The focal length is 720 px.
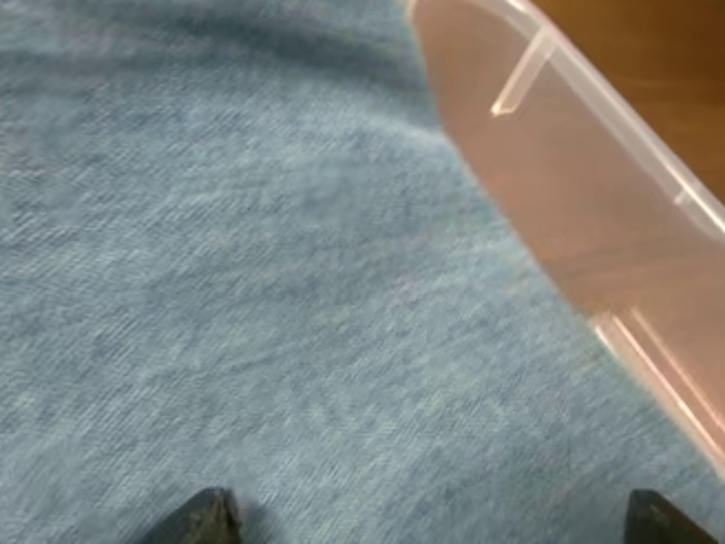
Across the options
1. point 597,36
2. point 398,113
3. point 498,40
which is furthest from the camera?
point 597,36

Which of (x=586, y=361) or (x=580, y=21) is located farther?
(x=580, y=21)

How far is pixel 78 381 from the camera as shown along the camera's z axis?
99 millimetres

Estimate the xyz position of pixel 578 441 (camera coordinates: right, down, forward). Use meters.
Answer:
(0.035, 0.028, 0.114)

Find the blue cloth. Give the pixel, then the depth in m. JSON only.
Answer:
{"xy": [60, 270], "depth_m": 0.106}

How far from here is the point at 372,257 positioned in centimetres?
13.1

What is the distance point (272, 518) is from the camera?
0.322 ft

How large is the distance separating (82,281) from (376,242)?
0.165 feet

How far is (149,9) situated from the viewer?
12.2 centimetres

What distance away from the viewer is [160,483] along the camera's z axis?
3.82 inches

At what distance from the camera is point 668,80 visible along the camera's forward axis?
0.48 metres

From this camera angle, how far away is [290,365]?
0.11 m

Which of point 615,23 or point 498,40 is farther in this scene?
point 615,23

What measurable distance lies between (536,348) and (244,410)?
52 mm

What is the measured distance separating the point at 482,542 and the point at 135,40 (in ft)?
0.31

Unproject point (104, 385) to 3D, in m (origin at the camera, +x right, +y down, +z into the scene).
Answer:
(-0.034, 0.015, 0.100)

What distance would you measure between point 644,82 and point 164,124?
425 millimetres

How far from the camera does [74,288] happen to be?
0.11 metres
